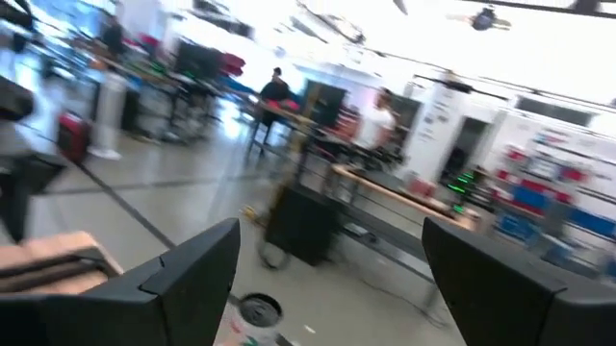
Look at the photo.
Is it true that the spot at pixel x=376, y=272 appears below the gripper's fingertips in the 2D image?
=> Yes.
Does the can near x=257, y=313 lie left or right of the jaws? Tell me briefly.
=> Left!
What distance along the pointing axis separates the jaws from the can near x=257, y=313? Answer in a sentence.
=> The can near x=257, y=313 is 182mm ahead.
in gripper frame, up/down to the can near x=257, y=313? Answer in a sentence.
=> Jog 221mm down.
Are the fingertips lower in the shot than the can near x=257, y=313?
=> No.
